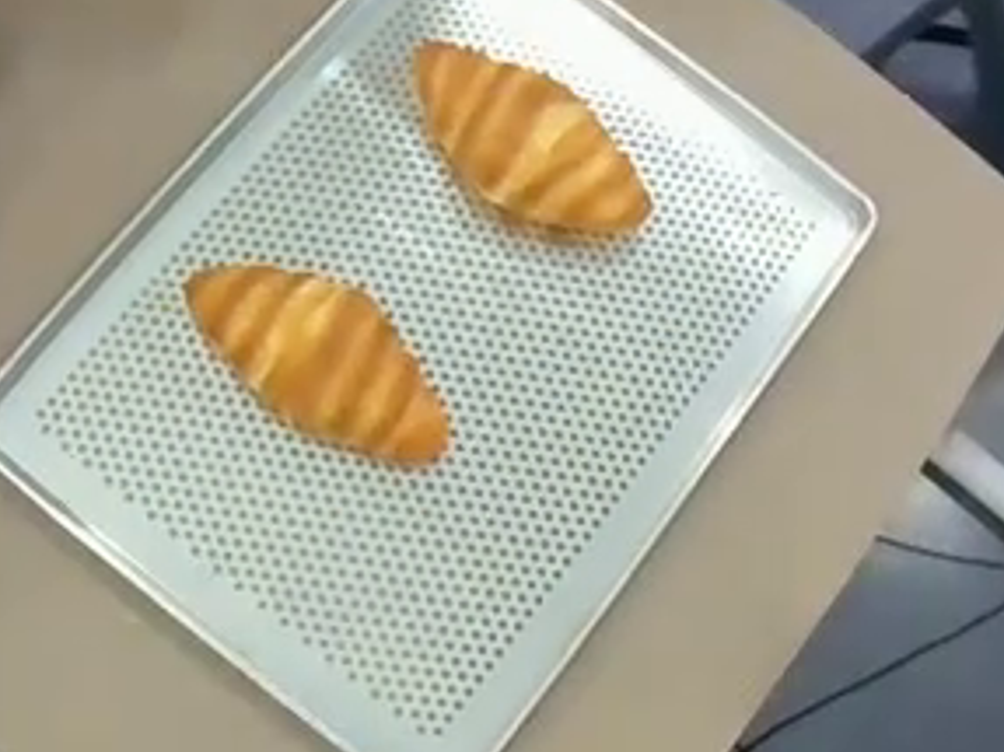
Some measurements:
The golden croissant-shaped bread seen at (x=309, y=341) is roughly 71 mm across.
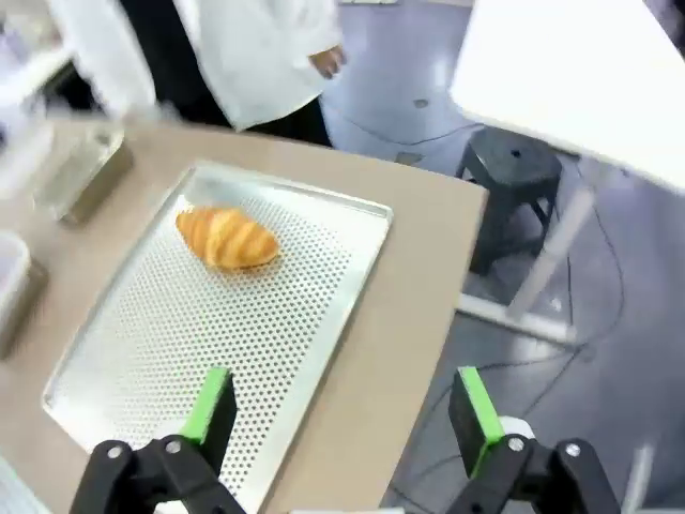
The golden croissant seen at (x=222, y=236) is roughly 68 mm across.
